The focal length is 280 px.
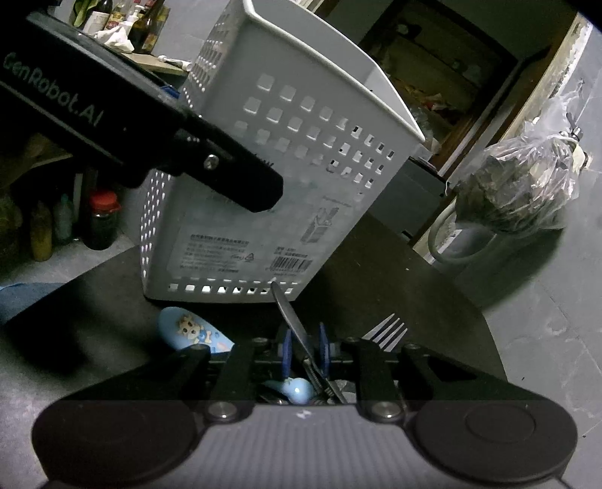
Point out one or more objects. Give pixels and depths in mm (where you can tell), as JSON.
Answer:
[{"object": "silver fork", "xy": [379, 328], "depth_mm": 242}, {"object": "cartoon", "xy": [196, 333], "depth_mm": 128}, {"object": "holder", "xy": [286, 158], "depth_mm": 116}, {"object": "dark table", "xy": [395, 263], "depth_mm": 392}, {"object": "metal knife", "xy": [292, 320]}]

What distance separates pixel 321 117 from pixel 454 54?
213.8 cm

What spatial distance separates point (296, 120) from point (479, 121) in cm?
196.7

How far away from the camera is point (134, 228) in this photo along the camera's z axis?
1014 mm

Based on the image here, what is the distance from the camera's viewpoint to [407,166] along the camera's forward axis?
100.4 cm

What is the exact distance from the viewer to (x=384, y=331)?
243mm

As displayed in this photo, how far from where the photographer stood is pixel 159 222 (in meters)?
0.116

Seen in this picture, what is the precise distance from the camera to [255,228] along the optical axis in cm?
14.0

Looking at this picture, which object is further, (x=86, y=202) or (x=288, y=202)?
(x=86, y=202)

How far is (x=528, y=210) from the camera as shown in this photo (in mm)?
366

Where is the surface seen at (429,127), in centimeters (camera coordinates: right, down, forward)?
(85.9, -94.2, 164.1)

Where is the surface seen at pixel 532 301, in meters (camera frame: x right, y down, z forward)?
(0.431, 0.074, 0.397)

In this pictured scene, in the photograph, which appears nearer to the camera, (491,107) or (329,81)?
(329,81)

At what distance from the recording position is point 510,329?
0.416m

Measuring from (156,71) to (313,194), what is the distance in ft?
2.791

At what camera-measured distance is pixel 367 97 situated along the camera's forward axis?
10.3cm

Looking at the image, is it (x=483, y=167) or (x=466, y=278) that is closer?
(x=483, y=167)

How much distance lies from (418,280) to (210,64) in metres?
0.388
